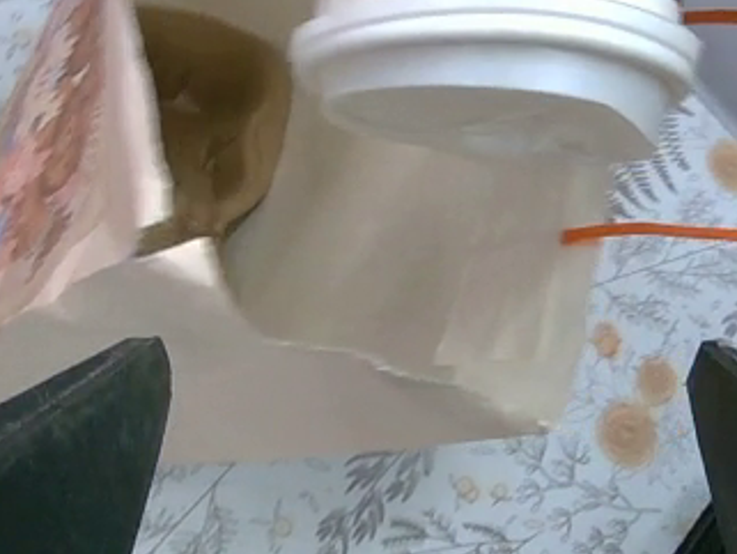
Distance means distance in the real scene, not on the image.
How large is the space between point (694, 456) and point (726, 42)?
30.4 centimetres

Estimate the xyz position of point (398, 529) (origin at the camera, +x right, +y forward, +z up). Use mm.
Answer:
(16, 463, -129)

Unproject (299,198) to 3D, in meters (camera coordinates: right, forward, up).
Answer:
(-0.031, 0.423, 0.036)

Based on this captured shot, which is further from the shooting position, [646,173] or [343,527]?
[646,173]

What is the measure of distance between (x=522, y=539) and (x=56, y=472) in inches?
15.94

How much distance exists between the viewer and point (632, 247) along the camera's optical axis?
22.15 inches

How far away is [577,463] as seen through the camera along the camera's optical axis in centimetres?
50.3

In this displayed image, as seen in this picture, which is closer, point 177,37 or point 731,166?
point 177,37

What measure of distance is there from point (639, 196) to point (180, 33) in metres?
0.30

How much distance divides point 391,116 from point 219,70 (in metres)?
0.28

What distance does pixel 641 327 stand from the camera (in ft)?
1.79

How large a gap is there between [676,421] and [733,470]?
429mm

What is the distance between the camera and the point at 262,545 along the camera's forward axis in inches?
17.39

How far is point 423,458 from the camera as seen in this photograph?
47.8cm

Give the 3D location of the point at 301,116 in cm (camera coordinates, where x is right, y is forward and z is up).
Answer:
(-3.2, 43.9, 7.8)

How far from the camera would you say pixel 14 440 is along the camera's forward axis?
0.333 ft

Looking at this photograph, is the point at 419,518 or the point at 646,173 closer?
the point at 419,518

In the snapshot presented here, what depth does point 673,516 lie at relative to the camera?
51.0cm

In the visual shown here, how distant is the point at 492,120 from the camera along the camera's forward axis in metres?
0.19

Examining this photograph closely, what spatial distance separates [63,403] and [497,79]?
0.10m

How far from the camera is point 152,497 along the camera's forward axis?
0.43 metres
